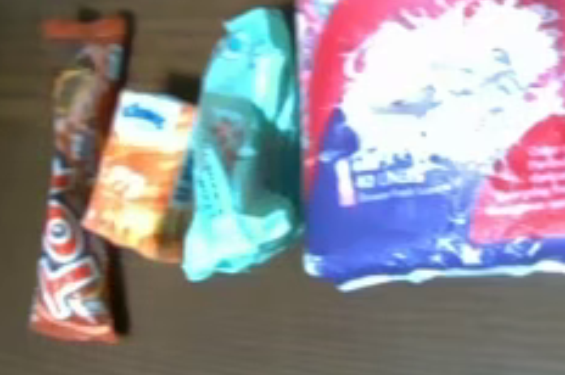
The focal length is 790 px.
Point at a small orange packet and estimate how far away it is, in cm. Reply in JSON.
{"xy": [140, 203], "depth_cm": 36.6}
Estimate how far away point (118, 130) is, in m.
0.380
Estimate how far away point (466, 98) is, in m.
0.256
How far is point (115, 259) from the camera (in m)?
0.412
